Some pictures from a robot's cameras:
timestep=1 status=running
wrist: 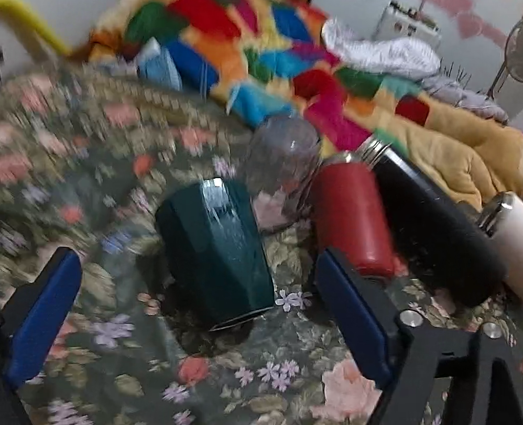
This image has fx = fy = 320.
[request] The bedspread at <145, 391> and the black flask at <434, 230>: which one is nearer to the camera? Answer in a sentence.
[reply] That would be the bedspread.
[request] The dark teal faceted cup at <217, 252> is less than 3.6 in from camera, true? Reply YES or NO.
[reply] NO
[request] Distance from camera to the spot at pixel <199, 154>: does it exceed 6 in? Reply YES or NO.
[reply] YES
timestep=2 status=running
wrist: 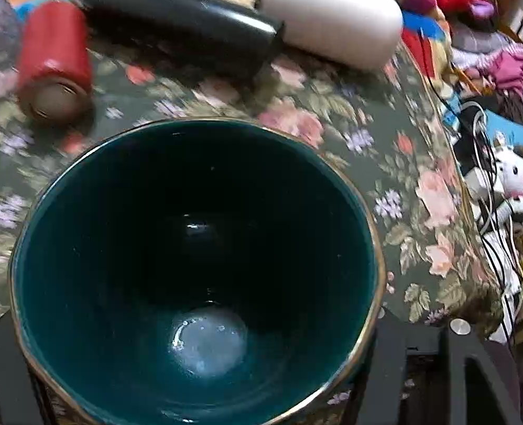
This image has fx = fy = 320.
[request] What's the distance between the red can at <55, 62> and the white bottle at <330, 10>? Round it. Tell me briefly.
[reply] ~9 in
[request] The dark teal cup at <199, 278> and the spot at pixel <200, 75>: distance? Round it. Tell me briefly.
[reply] About 7 in.
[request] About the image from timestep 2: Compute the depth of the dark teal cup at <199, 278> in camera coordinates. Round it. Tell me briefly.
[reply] Depth: 5 in.
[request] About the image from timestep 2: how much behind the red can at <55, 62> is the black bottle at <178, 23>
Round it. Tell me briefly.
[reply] 2 in, approximately.
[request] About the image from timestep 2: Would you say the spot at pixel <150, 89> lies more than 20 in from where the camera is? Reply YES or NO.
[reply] NO
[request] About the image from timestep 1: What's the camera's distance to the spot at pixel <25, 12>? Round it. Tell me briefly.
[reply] Estimated at 29 in.
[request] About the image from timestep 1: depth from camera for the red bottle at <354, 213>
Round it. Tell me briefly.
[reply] Estimated at 9 in.
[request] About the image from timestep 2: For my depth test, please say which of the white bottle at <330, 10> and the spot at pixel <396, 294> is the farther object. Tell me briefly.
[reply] The white bottle at <330, 10>.
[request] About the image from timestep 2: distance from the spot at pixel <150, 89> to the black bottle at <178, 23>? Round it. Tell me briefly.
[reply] Around 2 in.
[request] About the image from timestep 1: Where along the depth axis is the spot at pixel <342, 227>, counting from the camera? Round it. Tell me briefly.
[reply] Estimated at 9 in.
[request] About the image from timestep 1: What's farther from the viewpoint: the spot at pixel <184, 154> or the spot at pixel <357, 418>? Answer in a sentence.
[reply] The spot at pixel <184, 154> is further.
